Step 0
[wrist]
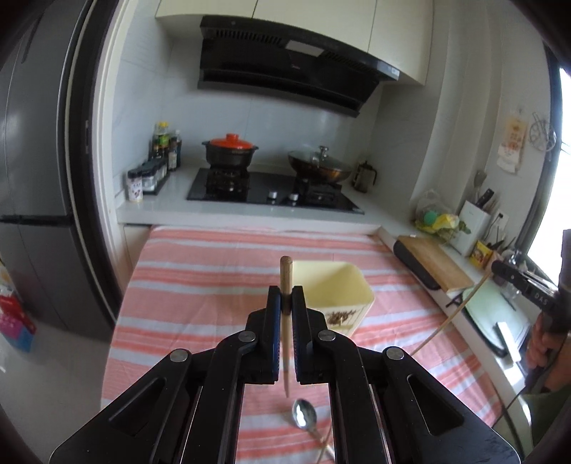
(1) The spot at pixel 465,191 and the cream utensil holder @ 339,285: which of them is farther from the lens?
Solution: the spot at pixel 465,191
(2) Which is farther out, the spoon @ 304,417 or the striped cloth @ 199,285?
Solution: the striped cloth
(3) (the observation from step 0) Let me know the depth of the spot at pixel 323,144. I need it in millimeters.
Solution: about 1228 mm
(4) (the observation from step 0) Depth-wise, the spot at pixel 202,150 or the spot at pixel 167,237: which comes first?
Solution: the spot at pixel 167,237
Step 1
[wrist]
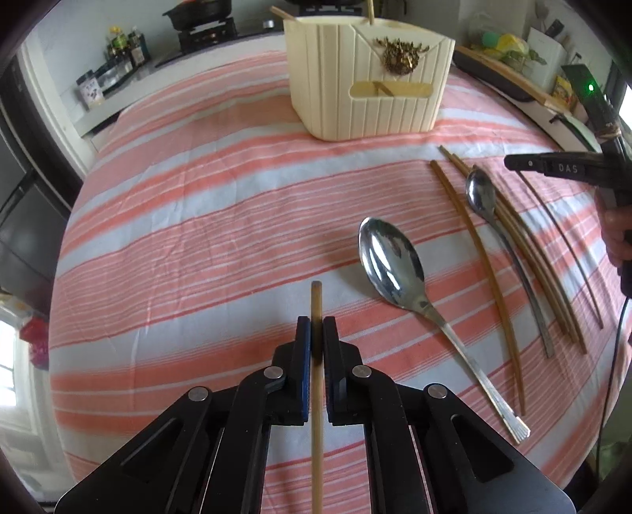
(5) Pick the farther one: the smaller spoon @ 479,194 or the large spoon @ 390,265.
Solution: the smaller spoon
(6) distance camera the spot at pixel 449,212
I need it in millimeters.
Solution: about 180 mm
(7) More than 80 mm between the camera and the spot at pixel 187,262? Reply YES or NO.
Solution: YES
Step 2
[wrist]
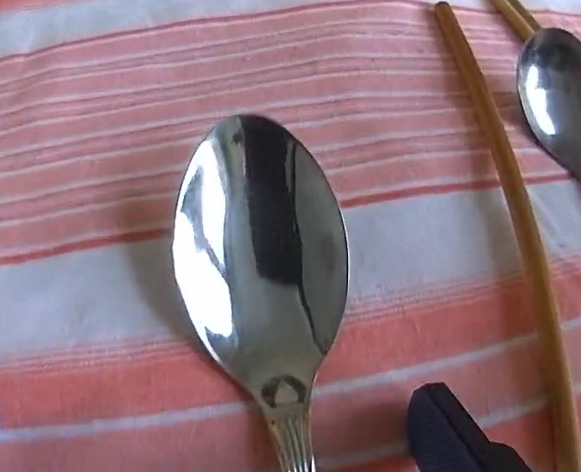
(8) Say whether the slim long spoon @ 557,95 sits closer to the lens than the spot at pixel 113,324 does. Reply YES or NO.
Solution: NO
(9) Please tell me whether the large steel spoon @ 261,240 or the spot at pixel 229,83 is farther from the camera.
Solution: the spot at pixel 229,83
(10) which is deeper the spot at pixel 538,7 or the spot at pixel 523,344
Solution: the spot at pixel 538,7
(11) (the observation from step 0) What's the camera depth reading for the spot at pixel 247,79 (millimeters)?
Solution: about 862 mm
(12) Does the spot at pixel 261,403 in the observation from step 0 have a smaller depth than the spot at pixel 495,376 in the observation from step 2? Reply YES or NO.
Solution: NO
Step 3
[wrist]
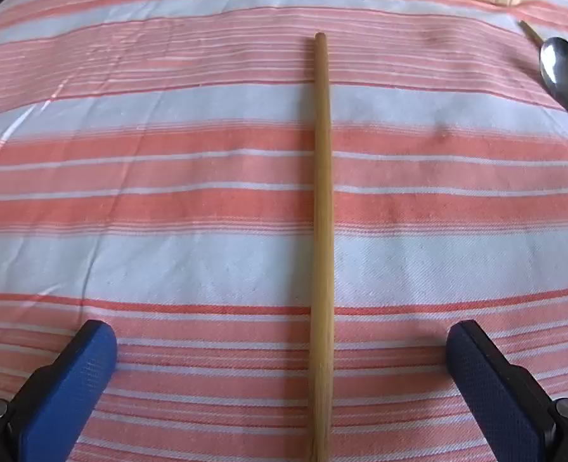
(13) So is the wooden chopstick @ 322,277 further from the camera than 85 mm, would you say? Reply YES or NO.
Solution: YES
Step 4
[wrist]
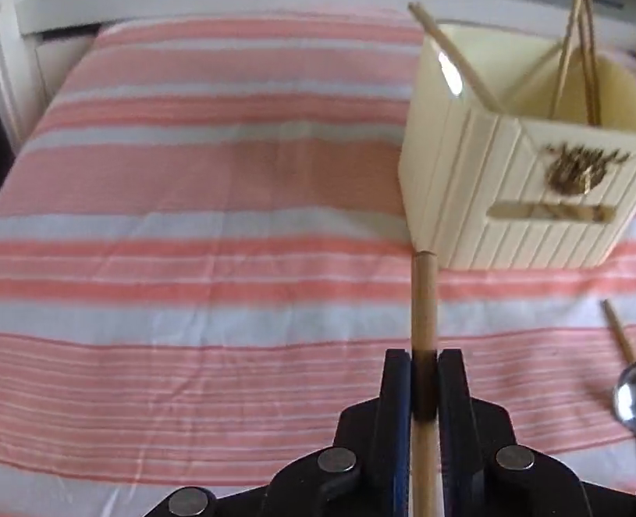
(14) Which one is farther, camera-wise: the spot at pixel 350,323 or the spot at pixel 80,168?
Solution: the spot at pixel 80,168
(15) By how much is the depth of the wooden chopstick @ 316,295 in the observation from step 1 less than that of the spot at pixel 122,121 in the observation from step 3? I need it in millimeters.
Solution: 29 mm
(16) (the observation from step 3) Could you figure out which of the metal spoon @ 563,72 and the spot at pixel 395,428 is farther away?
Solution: the metal spoon @ 563,72
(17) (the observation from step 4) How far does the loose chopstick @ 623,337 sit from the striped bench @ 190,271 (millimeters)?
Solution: about 295 mm
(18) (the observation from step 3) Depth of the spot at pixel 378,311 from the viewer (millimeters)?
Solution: about 115 mm
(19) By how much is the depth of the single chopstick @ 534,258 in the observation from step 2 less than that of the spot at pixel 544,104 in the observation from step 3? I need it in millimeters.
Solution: 38 mm
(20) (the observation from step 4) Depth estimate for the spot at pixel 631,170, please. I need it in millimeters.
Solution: about 247 mm
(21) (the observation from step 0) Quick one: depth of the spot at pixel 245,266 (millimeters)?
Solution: about 582 mm
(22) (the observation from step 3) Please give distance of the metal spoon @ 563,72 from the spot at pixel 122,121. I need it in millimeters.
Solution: about 243 mm
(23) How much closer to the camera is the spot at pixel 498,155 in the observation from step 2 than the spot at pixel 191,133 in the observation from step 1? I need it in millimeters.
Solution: 100 mm
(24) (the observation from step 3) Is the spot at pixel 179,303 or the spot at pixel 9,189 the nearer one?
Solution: the spot at pixel 179,303
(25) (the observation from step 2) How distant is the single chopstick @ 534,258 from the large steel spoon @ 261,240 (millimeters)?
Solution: about 75 mm
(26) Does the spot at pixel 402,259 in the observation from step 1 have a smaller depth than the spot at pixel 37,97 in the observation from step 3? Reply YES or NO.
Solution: YES
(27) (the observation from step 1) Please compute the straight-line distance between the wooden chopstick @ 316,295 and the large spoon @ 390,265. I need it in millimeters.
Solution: about 48 mm
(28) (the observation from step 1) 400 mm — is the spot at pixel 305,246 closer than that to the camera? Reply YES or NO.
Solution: YES
